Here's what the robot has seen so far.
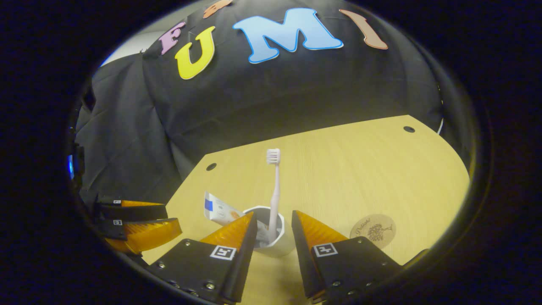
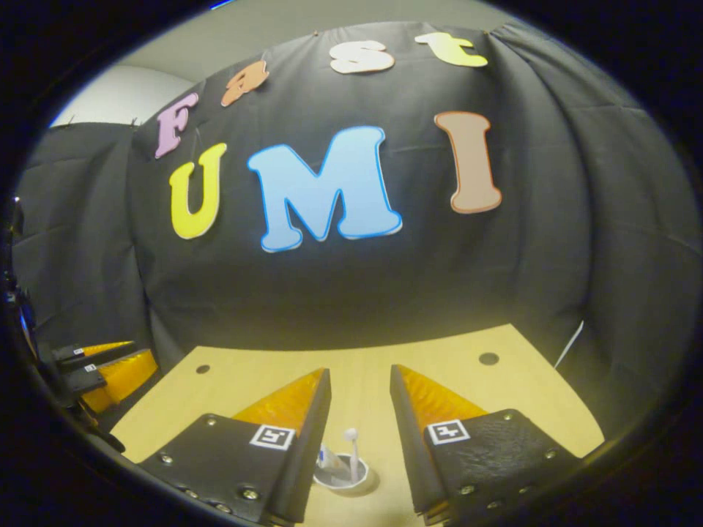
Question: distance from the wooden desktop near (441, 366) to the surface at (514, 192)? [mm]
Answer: 503

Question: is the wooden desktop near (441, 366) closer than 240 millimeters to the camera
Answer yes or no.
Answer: no

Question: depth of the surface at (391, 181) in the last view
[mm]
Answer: 494

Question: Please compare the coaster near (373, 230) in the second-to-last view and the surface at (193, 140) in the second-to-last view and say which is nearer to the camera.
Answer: coaster near (373, 230) in the second-to-last view

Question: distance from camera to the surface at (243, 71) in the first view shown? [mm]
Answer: 414

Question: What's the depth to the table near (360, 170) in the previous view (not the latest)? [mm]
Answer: 284

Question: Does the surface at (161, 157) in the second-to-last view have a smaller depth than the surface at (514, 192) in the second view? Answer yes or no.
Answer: no

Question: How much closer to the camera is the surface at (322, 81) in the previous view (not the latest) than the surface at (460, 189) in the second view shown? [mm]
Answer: 89

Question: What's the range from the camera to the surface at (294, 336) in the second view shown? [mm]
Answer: 683

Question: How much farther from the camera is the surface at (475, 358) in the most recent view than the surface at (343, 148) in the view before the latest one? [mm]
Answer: 93

